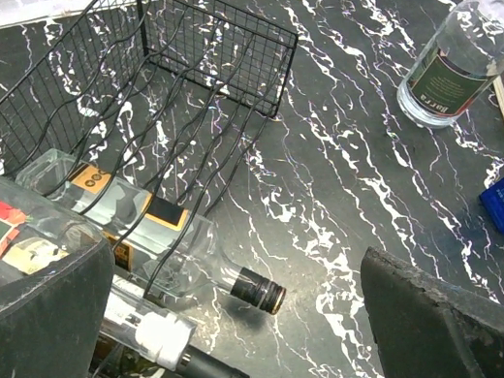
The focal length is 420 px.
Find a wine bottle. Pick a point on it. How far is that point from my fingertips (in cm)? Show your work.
Where the fingertips would meet: at (233, 250), depth: about 14.9 cm
Wine bottle: at (58, 177), depth: about 40.5 cm
Forward = object depth - fingertip depth = 40.5 - 14.9 = 25.6 cm
Right of the fingertips: about -17.4 cm
Down from the fingertips: about -4.0 cm
Distance = sqrt(forward^2 + right^2 + down^2) = sqrt(25.6^2 + (-17.4)^2 + (-4.0)^2) = 31.2 cm
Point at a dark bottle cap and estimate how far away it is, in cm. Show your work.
Location: (255, 289)
Edges: (236, 280), (281, 302)
Span in pixels = sqrt((281 - 236)^2 + (302 - 280)^2) = 50 px
True span: about 4.6 cm
Distance from the camera = focal length * true span / span in pixels = 420 * 4.6 / 50 = 38.6 cm
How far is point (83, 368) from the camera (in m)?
0.123
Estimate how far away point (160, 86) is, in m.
0.560
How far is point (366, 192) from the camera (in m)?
0.526
